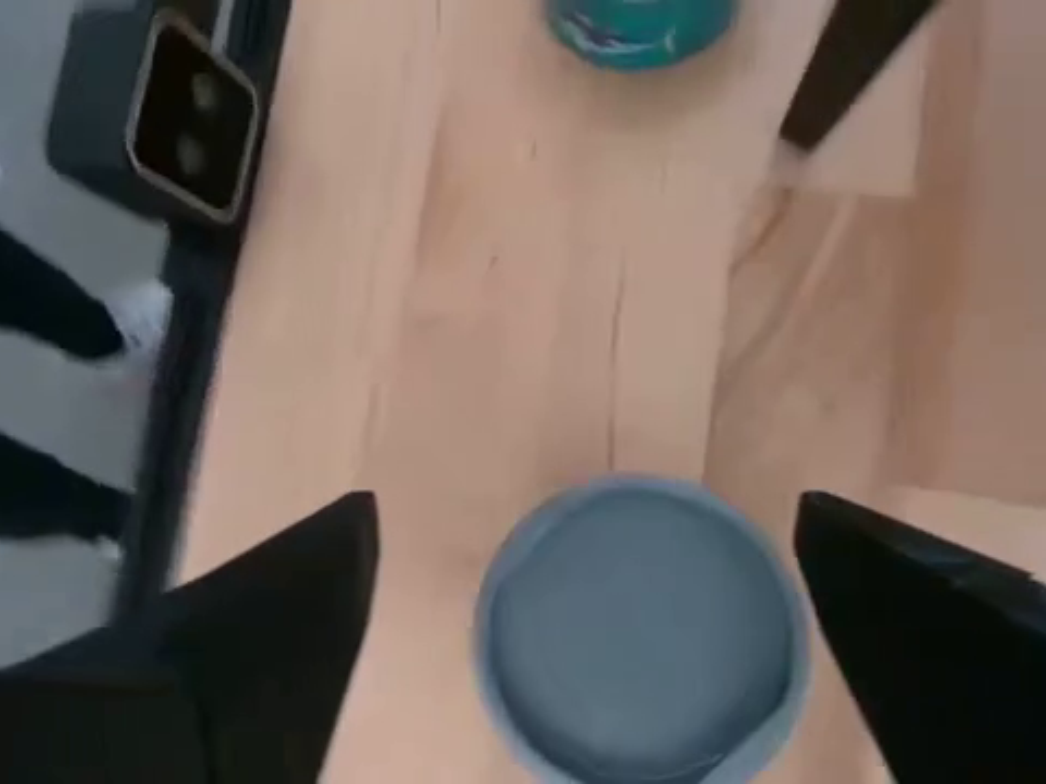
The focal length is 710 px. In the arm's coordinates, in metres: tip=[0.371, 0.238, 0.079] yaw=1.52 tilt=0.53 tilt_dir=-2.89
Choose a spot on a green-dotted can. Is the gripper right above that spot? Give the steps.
Green-dotted can: pixel (630, 33)
Spot straight below the gripper: (608, 514)
Gap right in the picture ≈ 0.006 m
Gap up in the picture ≈ 0.126 m
Picture right, in the arm's axes = (cos(yaw), sin(yaw)) = (cos(1.52), sin(1.52)) = (0.051, 0.999)
Picture up, in the arm's axes = (-sin(yaw), cos(yaw)) = (-0.999, 0.051)
Move = gap right · picture right + gap up · picture up = 0.006 · (0.051, 0.999) + 0.126 · (-0.999, 0.051) = (-0.126, 0.012) m
Target = tip + move = (0.371, 0.238) + (-0.126, 0.012) = (0.245, 0.250) m
Distance to move = √((-0.126)² + 0.012²) = 0.127 m
Lined up (within 0.02 m)? 0.127 ≥ 0.02, so no
